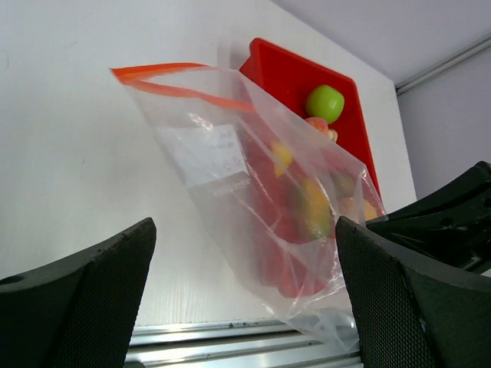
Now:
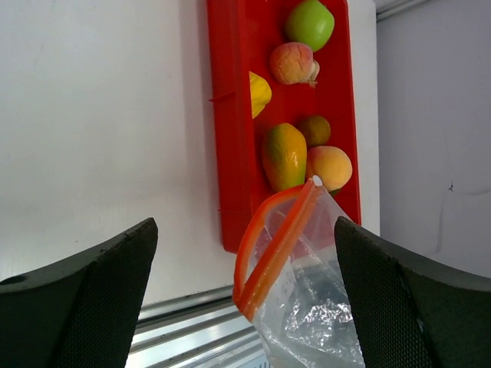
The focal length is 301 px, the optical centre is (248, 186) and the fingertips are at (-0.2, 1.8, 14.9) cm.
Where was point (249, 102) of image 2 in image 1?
[273, 165]
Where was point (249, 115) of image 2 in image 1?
[273, 174]
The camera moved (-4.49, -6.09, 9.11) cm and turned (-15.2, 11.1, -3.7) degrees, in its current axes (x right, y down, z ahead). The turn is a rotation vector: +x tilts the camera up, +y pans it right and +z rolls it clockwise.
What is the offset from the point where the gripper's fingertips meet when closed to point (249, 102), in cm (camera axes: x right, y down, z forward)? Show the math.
Match in image 1: (273, 165)
Lens distortion: small
With the camera's turn undone = (273, 165) rotated by (15.2, -11.1, 3.7) degrees = (218, 81)
Shift in x = 218 - 249 = -31 px
Pixels from centre = 218 - 248 = -30 px
Depth = (focal length * move right - pixels from centre * move ahead) / shift = (301 * (-4.49) - (-30) * 9.11) / (-31) = (-1351.49 - (-273.3)) / (-31) = -1078.19 / (-31) = 34.8 cm
Right of the camera = (x - centre x) * depth / focal length = (249 - 248) * 34.8 / 301 = 0.1 cm
Down from the camera = (y - centre y) * depth / focal length = (102 - 186) * 34.8 / 301 = -9.7 cm
From the fingertips = (right, down, depth) - fingertips = (0.1, -9.7, 34.8) - (-0.2, 1.8, 14.9) = (0.3, -11.5, 19.9) cm
If I closed now, would that point be between the fingertips? no
